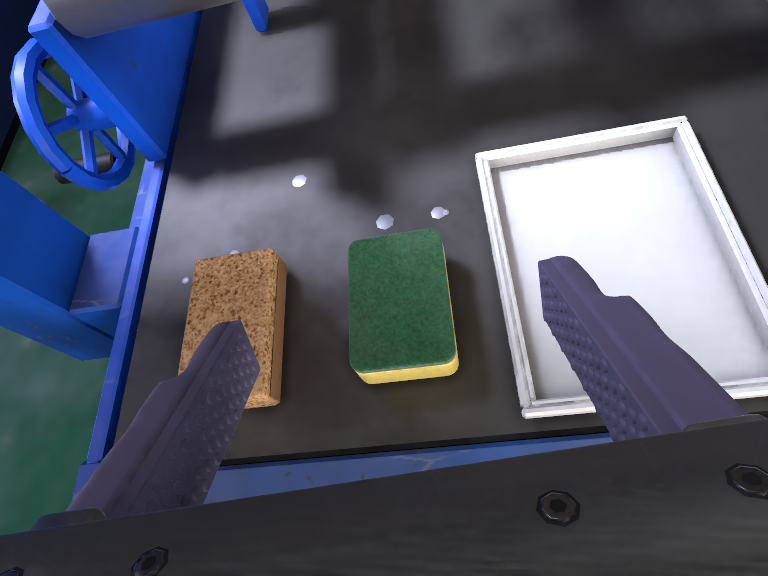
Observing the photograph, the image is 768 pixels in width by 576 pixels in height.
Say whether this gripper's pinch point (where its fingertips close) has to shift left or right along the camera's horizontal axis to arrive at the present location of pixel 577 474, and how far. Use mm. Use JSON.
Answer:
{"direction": "right", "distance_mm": 21}

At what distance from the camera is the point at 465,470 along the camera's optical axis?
6.2 cm

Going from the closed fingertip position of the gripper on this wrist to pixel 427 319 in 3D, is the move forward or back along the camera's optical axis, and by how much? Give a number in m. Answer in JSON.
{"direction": "forward", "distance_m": 0.143}

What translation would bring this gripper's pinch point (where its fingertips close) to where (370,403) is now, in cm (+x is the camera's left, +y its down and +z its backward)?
(1.1, 6.5, -15.9)

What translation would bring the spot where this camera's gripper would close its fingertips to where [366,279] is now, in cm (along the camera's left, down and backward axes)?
(1.4, -1.5, -16.4)

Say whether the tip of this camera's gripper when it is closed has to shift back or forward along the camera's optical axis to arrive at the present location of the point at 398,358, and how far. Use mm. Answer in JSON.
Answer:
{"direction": "forward", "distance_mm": 135}

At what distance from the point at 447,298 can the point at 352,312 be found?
2.40 inches

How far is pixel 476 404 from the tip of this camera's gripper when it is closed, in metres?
0.167

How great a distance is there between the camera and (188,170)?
1.465ft

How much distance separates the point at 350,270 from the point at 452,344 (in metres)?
0.086

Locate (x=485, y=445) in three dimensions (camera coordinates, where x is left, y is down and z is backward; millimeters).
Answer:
(-60, 93, -285)

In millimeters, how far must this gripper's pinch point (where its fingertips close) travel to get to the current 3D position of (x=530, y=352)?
176

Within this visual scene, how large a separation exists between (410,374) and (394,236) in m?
0.094

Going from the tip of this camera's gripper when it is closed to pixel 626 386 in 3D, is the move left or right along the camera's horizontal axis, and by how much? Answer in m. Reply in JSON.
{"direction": "right", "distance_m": 0.042}

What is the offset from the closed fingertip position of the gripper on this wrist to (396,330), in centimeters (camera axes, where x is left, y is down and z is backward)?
(-0.6, 1.7, -14.3)

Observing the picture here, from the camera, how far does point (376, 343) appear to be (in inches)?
11.60

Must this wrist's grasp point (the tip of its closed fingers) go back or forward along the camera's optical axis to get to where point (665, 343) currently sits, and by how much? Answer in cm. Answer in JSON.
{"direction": "back", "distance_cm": 5.7}

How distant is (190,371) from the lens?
5.05 inches

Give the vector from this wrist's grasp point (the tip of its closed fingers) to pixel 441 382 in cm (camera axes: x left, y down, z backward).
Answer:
(-3.5, 5.1, -15.6)

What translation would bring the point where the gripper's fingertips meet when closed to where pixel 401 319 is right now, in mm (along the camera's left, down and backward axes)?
(-9, 10, -146)
